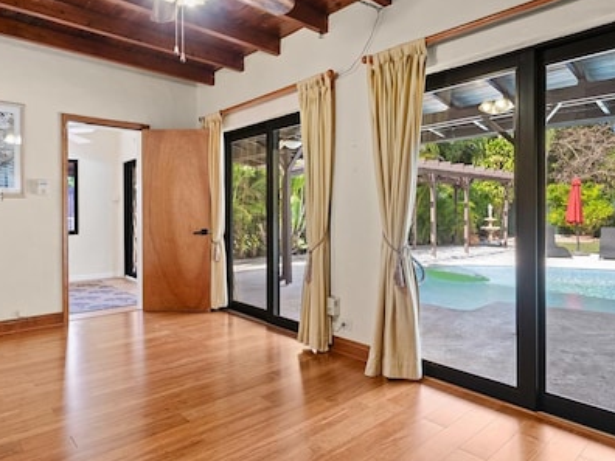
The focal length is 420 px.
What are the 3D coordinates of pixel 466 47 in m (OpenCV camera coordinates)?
(1.04, -1.20, 2.69)

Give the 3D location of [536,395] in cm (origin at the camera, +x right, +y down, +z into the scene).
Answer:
(132, 94, 255)

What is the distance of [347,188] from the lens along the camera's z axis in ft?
11.5

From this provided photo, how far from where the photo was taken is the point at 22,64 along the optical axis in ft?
13.5

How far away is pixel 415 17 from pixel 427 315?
90.7 inches

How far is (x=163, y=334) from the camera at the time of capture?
417 cm

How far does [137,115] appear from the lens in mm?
4936

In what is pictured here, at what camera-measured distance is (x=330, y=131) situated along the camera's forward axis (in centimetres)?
350

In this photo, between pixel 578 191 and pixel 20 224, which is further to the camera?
pixel 20 224

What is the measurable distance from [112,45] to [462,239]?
3.95m

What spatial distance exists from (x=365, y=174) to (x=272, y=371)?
1.66m

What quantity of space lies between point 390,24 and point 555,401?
270 centimetres

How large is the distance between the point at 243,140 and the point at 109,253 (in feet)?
12.9

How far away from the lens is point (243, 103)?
457 centimetres

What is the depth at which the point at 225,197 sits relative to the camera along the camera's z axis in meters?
5.11

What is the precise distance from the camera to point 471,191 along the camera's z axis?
298cm

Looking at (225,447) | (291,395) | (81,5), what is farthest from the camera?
(81,5)

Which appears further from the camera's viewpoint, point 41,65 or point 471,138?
point 41,65

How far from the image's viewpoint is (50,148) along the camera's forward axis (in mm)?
4337

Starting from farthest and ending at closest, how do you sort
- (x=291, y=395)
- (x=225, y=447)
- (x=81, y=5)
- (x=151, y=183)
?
(x=151, y=183) → (x=81, y=5) → (x=291, y=395) → (x=225, y=447)

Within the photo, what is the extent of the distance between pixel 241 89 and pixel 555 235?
138 inches

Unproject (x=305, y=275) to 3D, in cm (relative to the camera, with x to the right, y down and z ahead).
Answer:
(-2, 38, 375)

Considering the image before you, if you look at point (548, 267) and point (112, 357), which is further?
point (112, 357)
